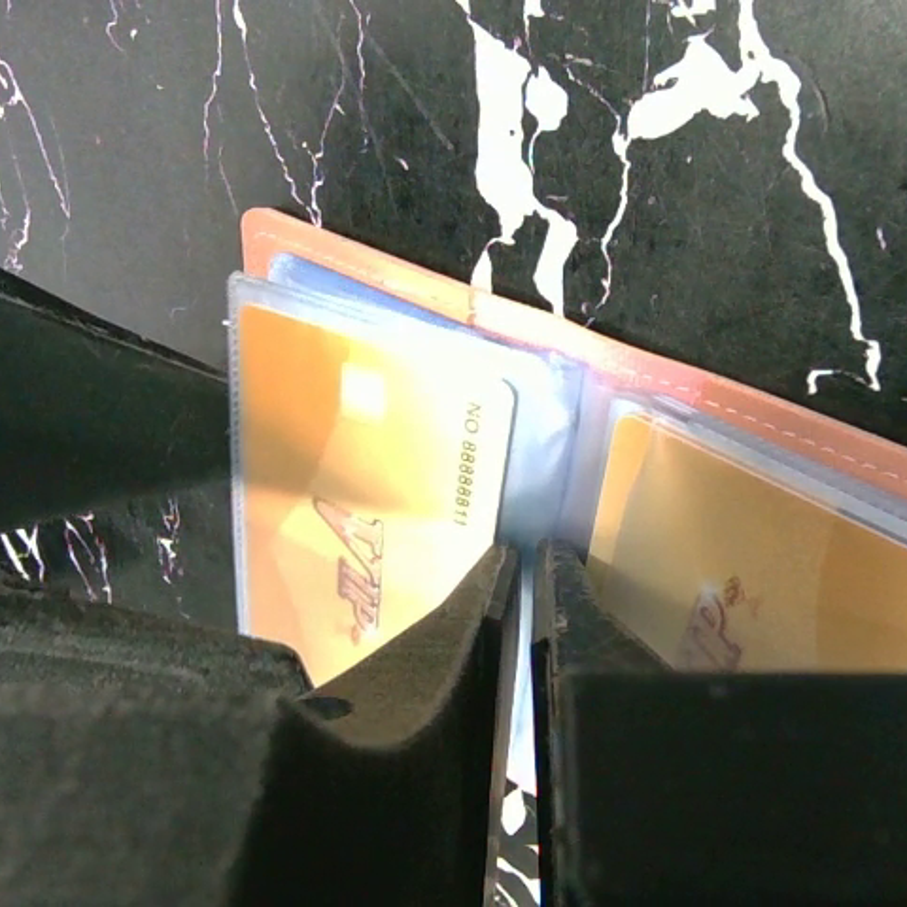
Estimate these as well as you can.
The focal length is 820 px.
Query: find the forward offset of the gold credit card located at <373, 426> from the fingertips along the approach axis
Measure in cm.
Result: 1.8 cm along the approach axis.
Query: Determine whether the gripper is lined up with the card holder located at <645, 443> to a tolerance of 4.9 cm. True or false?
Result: true
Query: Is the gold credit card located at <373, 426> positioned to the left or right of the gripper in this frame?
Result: Left!
